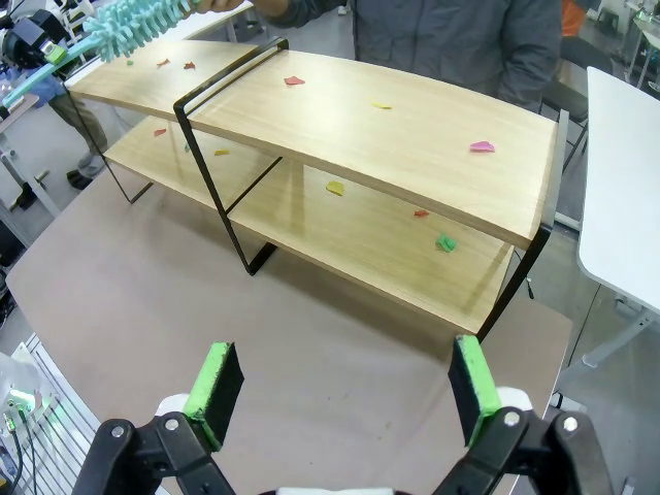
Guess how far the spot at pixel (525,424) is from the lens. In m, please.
0.081
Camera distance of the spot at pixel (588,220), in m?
0.683
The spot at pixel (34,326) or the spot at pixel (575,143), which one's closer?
spot at pixel (34,326)
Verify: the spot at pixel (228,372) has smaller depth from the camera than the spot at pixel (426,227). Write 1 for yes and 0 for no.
1
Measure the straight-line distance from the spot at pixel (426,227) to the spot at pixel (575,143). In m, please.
1.962
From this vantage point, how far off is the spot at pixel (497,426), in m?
0.081
